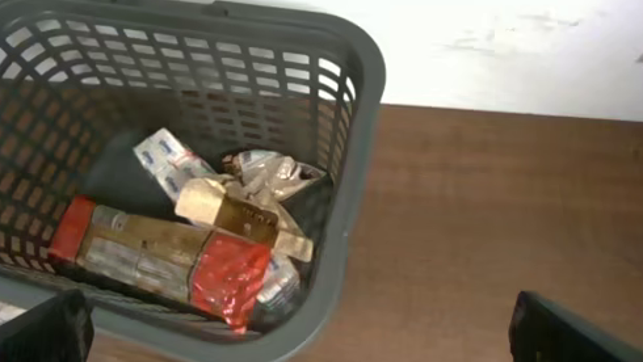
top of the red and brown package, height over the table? approx. 5.0 inches
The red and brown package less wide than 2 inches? nope
